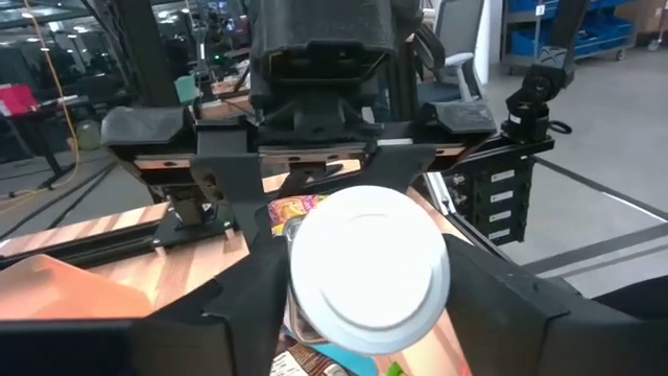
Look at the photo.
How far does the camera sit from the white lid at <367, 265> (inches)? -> 3.6 inches
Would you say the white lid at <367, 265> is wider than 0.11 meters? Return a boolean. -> False
